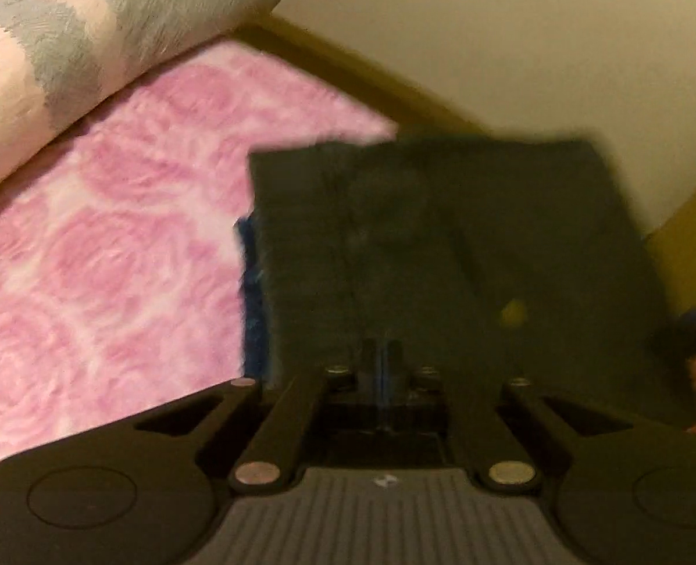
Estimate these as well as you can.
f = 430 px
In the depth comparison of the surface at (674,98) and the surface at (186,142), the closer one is the surface at (186,142).
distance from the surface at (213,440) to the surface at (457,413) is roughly 4.7 cm
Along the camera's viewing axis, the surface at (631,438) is 6.2 cm out.
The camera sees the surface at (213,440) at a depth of 7.3 cm.
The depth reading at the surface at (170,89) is 39.5 cm.
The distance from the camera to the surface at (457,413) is 8.2 cm.
